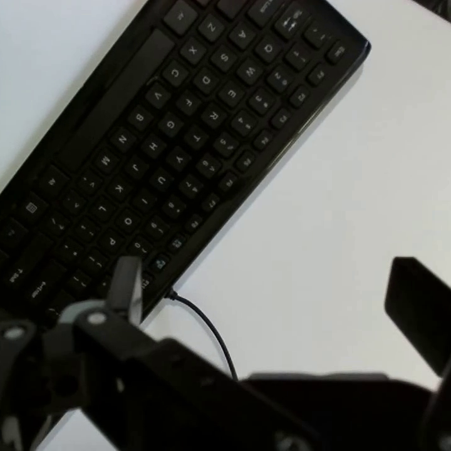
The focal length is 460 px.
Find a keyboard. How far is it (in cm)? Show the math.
Location: (223, 71)
Edge pixels: (29, 156), (175, 280)
Span in pixels = √((175 − 29)² + (280 − 156)²) = 192 px
Physical span ≈ 13.4 cm
Distance from the camera = focal length × physical span ÷ span in pixels = 460 × 13.4 ÷ 192 = 32.1 cm
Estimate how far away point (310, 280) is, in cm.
35.2
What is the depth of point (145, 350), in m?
0.10
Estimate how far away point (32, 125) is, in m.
0.33
